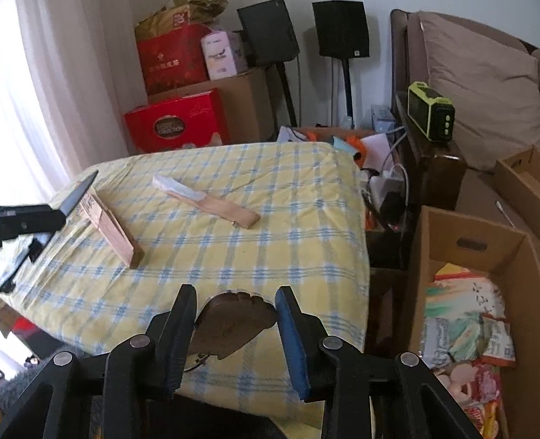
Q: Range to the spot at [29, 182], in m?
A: 0.484
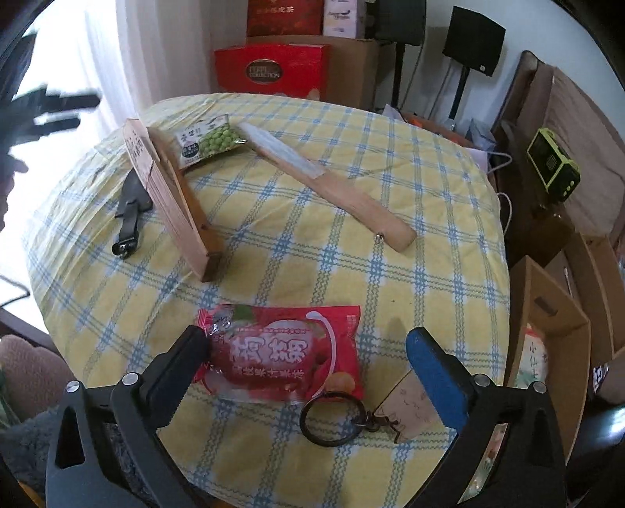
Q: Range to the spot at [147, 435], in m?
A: 0.037
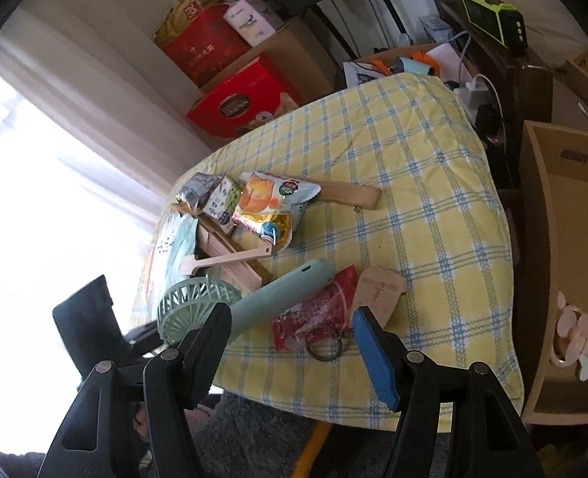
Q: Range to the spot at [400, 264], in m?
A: 0.165
